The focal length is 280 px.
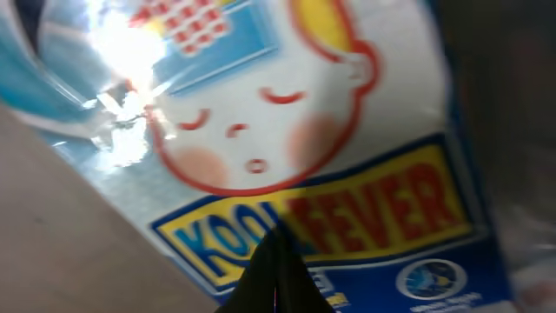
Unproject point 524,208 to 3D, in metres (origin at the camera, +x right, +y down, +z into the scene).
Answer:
(0.102, 0.022, 0.114)

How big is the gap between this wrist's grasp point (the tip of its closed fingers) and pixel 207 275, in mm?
28

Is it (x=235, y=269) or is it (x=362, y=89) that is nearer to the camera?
(x=362, y=89)

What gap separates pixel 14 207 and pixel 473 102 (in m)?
0.198

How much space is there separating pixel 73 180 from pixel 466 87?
0.157 meters

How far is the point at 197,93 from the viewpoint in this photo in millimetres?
73

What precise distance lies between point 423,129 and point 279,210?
0.047m

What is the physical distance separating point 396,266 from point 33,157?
148 mm

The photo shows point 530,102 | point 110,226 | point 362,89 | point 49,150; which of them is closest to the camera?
point 362,89

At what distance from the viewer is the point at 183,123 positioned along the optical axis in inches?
3.04

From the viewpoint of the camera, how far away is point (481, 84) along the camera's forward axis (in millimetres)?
91

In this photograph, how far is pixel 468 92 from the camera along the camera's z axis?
0.092 m

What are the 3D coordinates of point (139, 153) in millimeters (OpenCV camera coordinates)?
(-40, -1, 83)

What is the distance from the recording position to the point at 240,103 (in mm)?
74

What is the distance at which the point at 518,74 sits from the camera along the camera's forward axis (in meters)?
0.089

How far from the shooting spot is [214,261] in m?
0.099

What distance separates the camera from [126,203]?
91 millimetres

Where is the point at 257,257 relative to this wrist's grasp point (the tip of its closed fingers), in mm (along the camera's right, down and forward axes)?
(-5, -7, -19)

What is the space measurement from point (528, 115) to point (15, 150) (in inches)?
7.68

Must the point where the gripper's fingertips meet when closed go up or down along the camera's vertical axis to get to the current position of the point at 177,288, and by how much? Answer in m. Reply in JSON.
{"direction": "down", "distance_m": 0.039}

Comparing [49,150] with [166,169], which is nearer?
[166,169]

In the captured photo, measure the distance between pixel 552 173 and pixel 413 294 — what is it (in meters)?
0.071

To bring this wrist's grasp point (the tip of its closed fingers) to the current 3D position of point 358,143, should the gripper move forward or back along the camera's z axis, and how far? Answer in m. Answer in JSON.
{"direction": "back", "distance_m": 0.019}

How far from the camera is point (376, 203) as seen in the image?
0.084 metres

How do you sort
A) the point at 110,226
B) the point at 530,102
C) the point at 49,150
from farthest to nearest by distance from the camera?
the point at 110,226 > the point at 49,150 > the point at 530,102

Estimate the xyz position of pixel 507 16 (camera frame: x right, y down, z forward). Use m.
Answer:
(0.067, -0.040, 0.081)

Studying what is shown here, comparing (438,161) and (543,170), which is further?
(543,170)
